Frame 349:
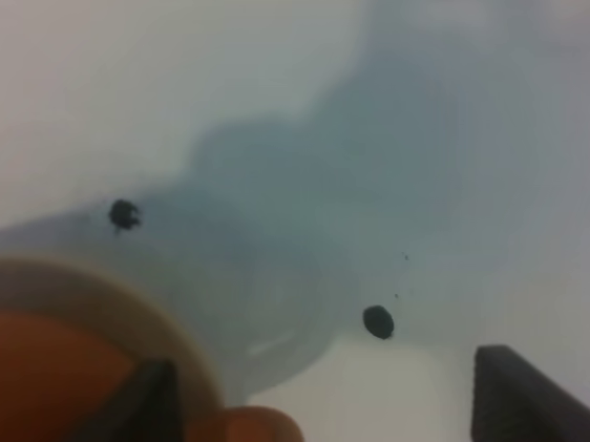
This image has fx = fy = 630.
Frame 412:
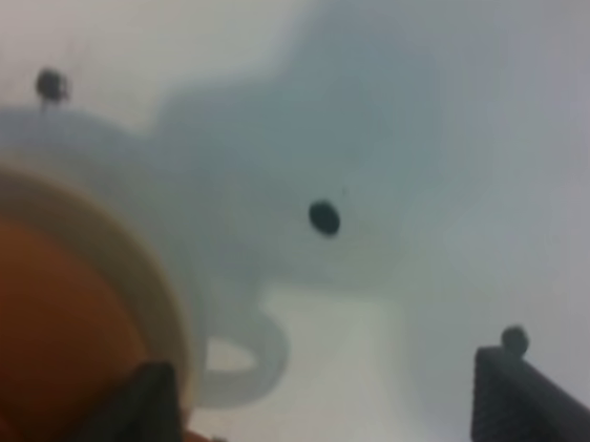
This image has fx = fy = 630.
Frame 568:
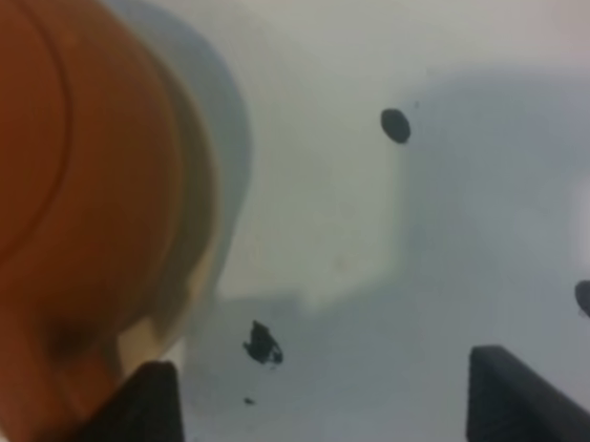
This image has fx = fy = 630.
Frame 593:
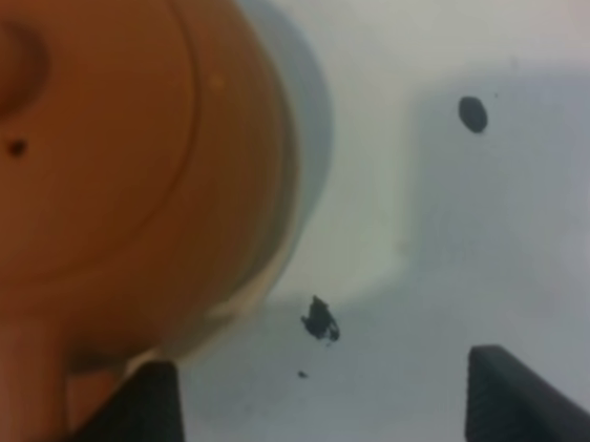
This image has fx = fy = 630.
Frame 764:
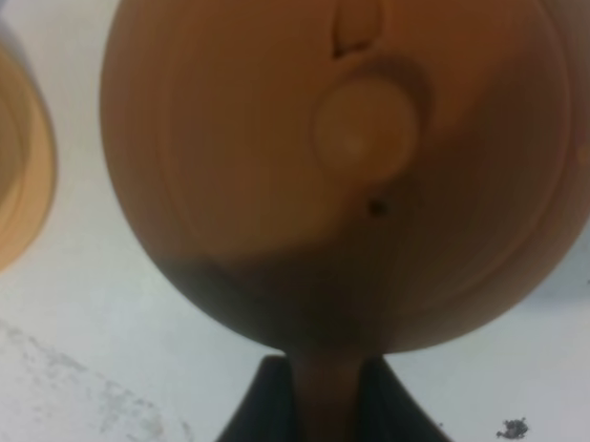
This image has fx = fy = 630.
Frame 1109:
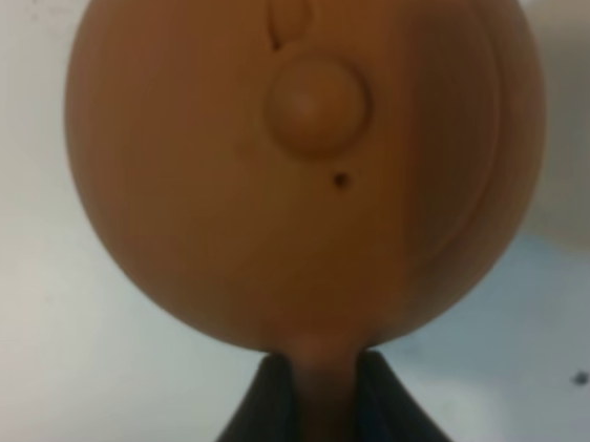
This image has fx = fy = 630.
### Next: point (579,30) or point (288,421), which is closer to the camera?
Point (288,421).

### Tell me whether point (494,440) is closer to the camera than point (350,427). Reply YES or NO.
NO.

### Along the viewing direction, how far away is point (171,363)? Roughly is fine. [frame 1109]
245 millimeters.

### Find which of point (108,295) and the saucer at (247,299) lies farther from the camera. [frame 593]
The saucer at (247,299).

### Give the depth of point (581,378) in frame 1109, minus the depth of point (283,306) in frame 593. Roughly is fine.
103 millimeters.

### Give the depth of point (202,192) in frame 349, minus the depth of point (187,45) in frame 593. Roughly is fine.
60 millimeters.

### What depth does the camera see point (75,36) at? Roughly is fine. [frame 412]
158 millimeters.

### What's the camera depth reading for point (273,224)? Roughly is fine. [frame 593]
159 millimeters.

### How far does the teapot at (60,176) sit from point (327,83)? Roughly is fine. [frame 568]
91 millimeters.

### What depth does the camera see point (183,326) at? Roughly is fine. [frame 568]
157 millimeters.

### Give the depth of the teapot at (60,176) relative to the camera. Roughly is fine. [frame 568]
105 millimeters.

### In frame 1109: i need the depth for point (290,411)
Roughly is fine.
98 millimeters.

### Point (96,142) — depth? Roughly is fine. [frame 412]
162 millimeters.

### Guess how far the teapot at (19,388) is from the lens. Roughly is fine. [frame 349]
148 millimeters.

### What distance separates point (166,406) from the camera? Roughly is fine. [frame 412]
109 millimeters.

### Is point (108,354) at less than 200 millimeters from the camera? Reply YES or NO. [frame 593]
YES.

